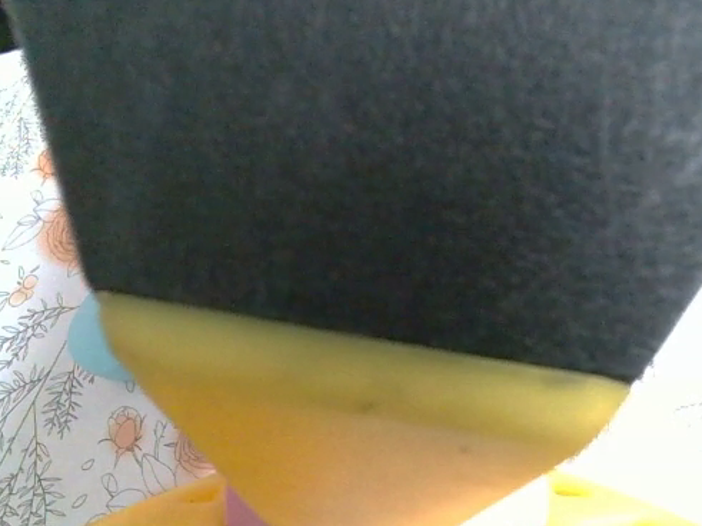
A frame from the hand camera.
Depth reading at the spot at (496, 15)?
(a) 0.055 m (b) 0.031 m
(b)
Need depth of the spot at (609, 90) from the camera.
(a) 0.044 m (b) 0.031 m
(b)
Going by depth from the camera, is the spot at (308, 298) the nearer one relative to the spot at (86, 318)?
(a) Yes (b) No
(a)
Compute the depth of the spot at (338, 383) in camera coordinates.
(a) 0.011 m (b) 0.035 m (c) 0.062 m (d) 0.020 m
(b)
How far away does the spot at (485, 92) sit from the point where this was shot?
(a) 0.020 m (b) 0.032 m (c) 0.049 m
(b)
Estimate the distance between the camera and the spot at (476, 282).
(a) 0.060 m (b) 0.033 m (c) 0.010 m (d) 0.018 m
(b)
